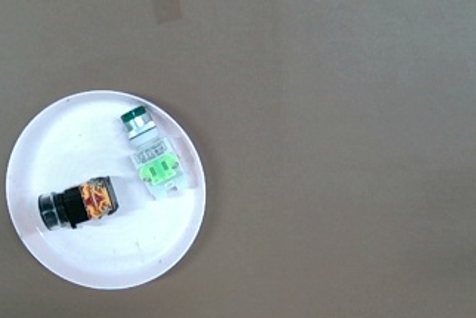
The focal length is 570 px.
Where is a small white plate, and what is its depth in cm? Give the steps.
Position in the image: (73, 142)
Endpoints: (6, 190), (204, 190)
Apparent span = 204 - 6 = 198 px
Real span: about 18.5 cm
Depth = focal length * real span / apparent span = 570 * 18.5 / 198 = 53.3 cm
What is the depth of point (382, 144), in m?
0.526
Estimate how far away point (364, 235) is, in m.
0.545
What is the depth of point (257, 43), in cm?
51.1
